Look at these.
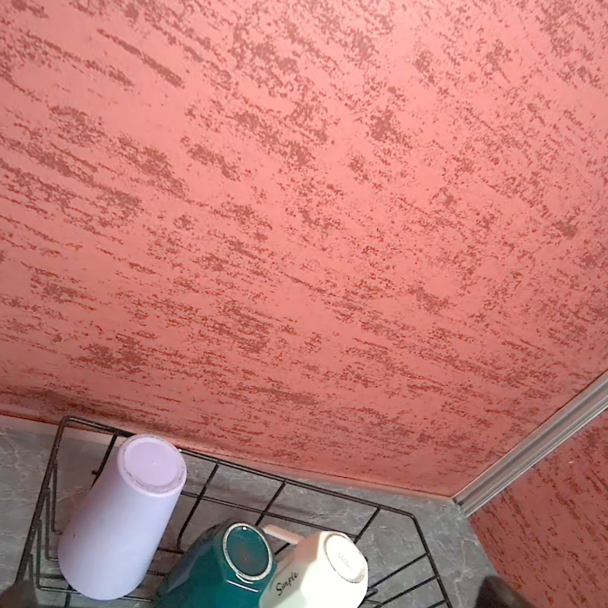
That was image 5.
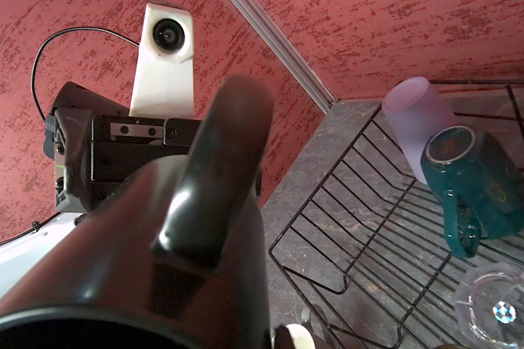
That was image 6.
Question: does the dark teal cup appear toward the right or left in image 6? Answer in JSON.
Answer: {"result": "right"}

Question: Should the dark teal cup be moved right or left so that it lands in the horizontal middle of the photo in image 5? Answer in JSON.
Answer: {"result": "right"}

